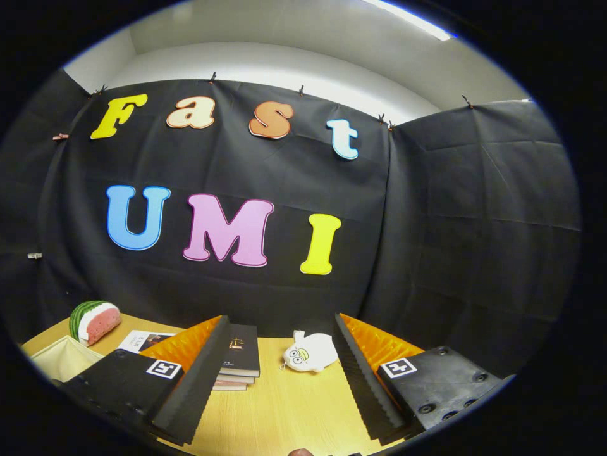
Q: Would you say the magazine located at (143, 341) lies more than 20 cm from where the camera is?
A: Yes
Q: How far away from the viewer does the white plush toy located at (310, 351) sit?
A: 53.2 cm
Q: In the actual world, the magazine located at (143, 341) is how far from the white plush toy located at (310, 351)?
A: 54.2 cm
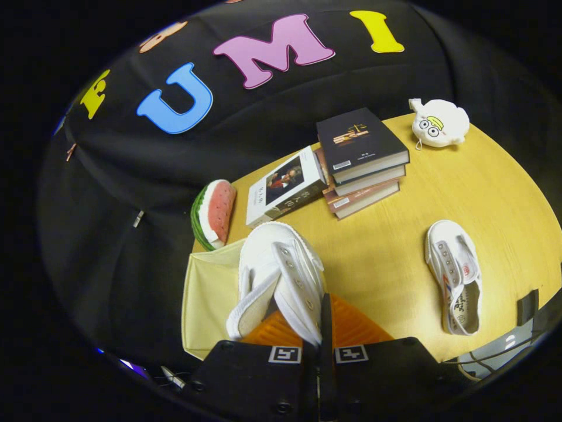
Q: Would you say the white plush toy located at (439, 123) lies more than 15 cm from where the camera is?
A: Yes
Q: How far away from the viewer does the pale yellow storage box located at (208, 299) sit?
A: 37.0 cm
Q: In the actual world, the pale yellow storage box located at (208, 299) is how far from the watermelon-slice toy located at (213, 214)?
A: 31.9 cm
